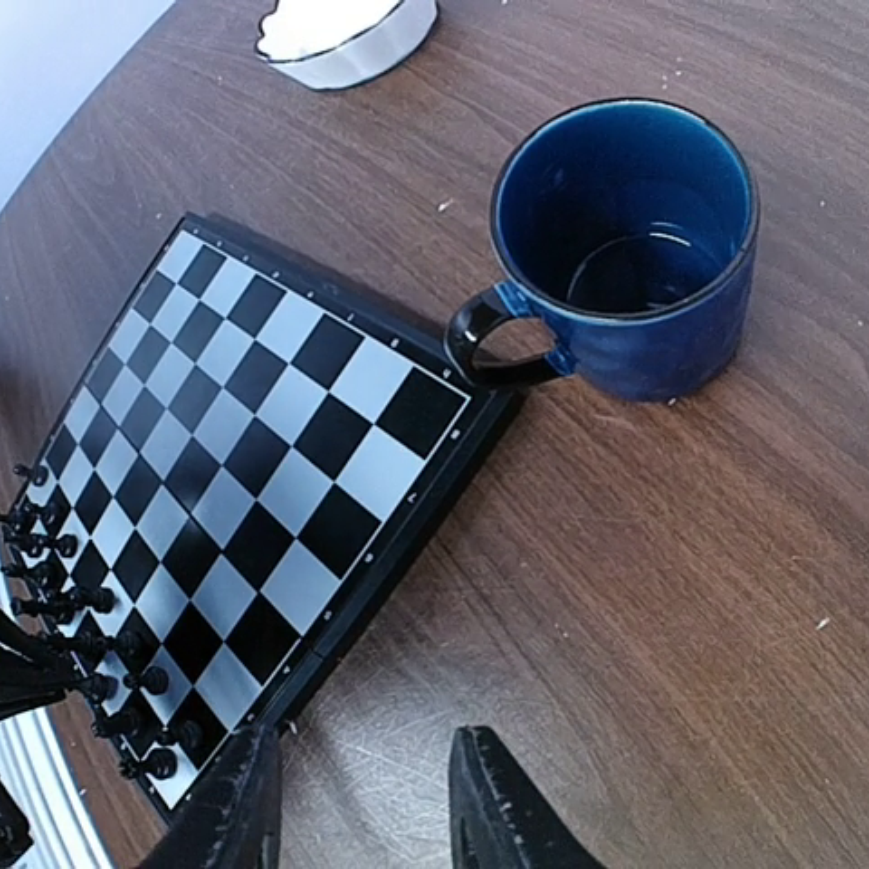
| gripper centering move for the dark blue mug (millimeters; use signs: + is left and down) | (-108, -80) |
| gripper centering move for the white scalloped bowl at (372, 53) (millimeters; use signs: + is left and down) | (-8, -171) |
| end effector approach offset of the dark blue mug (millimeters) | 179 |
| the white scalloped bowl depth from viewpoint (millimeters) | 348 |
